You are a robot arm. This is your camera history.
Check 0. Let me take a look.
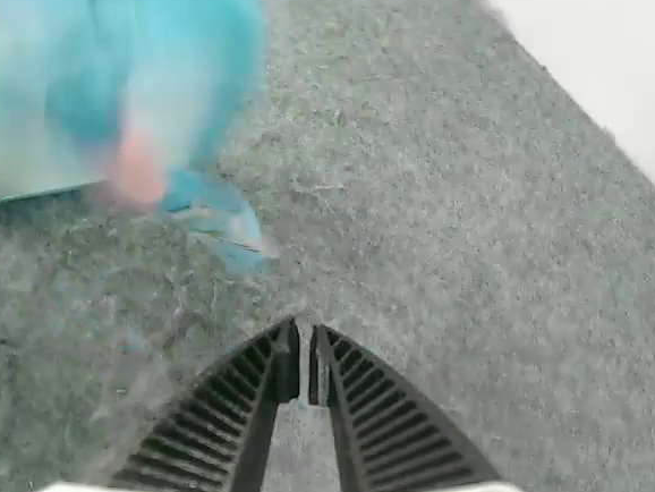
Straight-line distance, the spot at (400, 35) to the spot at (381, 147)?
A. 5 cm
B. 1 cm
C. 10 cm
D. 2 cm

C.

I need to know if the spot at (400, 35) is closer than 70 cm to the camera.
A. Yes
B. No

A.

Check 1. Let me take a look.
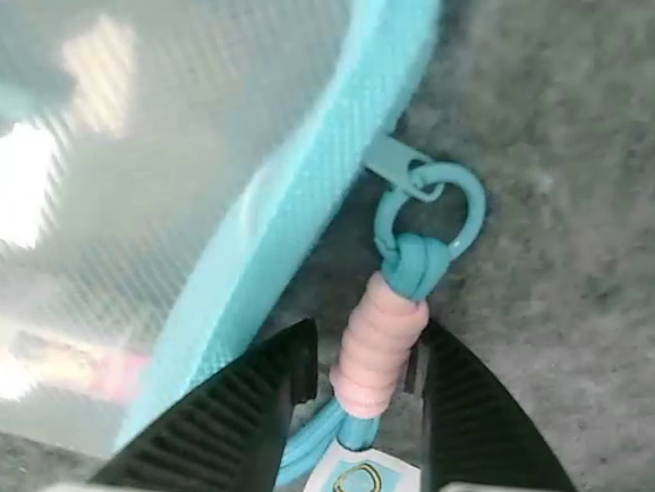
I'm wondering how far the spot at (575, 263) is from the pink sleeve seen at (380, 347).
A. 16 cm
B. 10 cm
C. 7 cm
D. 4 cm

D.

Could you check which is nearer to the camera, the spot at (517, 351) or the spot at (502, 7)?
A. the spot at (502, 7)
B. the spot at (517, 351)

A.

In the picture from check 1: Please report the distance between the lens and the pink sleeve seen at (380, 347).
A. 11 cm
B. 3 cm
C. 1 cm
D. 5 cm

A.

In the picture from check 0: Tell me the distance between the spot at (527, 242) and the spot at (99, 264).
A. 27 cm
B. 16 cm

A.

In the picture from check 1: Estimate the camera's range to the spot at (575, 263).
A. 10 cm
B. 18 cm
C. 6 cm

A.

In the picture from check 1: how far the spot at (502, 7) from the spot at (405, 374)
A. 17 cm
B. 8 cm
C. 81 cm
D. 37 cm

B.

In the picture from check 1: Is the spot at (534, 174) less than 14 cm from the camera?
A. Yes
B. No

A.

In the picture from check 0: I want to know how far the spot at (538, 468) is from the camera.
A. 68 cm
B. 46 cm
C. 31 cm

C.

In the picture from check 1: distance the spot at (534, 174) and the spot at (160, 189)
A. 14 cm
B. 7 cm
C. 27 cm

B.

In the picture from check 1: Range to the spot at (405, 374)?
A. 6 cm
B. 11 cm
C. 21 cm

B.

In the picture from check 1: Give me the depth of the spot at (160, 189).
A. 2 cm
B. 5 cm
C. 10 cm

C.

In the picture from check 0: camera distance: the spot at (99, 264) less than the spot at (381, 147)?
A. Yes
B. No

A.

